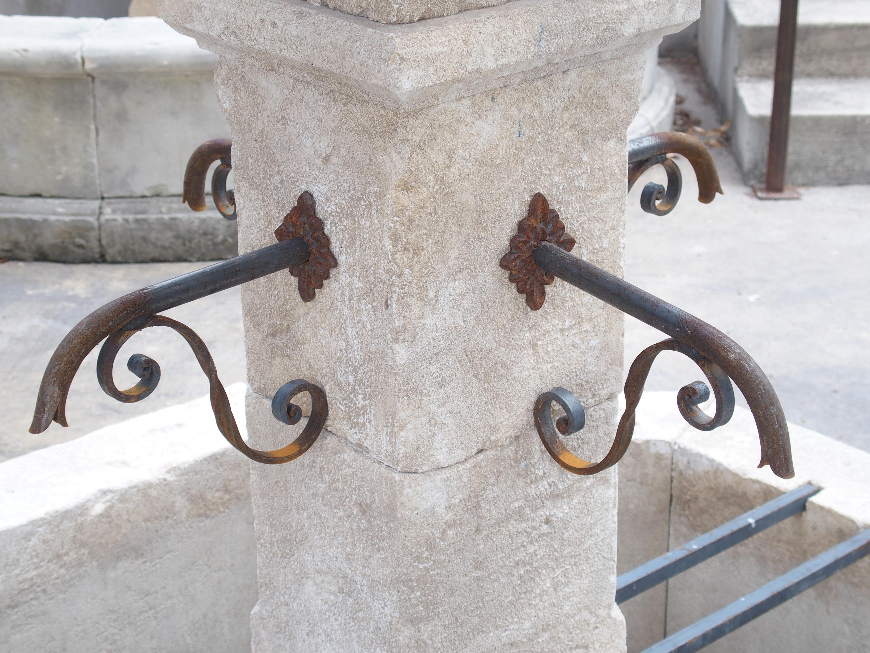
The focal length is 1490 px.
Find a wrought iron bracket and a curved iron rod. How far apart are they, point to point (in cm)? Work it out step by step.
Wrought iron bracket: pixel (189, 288), depth: about 131.7 cm
Curved iron rod: pixel (150, 307), depth: about 130.3 cm
Difference in the image plane: about 3.6 cm
Depth difference = 131.7 - 130.3 = 1.4 cm
Distance = sqrt(difference in the image plane^2 + depth difference^2) = sqrt(3.6^2 + 1.4^2) = 3.9 cm
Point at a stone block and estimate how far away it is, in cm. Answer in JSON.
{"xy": [149, 104], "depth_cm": 358.3}
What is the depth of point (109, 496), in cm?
196.4
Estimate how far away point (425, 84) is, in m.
1.221
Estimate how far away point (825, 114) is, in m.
4.261
